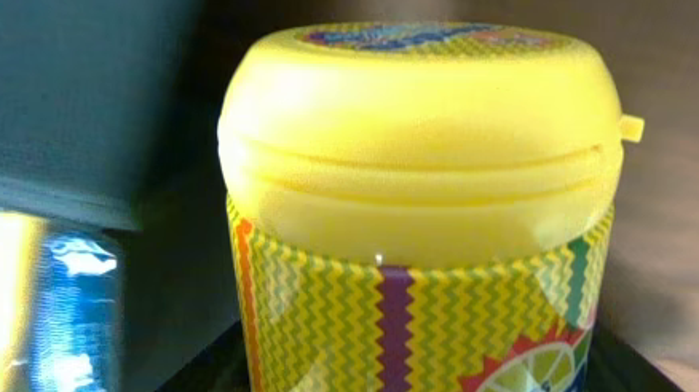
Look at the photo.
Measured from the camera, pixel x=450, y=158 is 5.4 centimetres away.
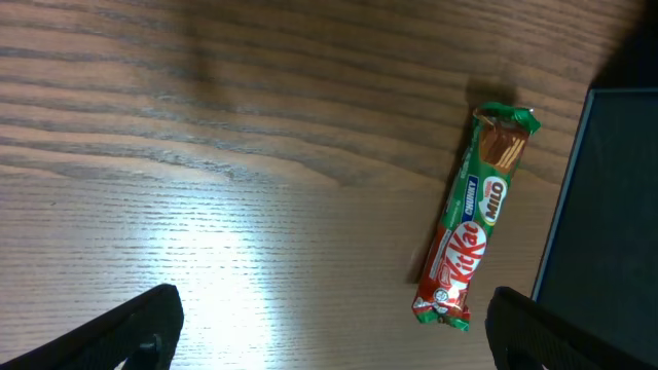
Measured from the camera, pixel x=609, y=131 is 20.3 centimetres away.
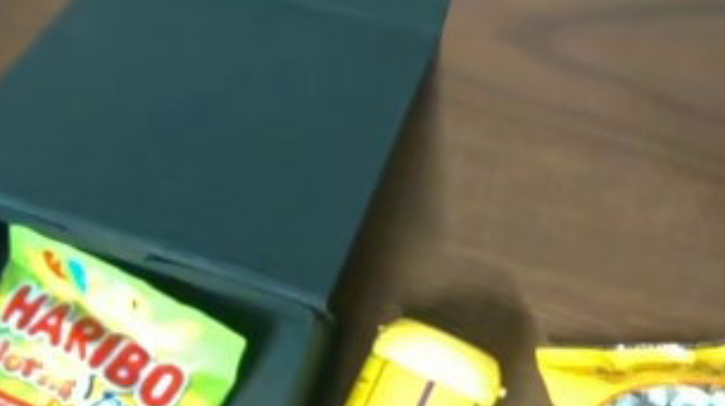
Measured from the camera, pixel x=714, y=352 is 35.1 centimetres away.
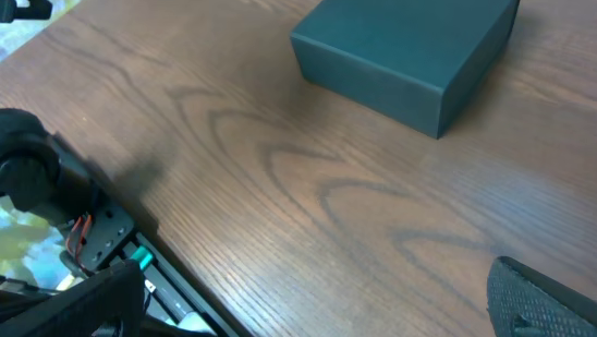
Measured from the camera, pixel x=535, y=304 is 7.3 centimetres away.
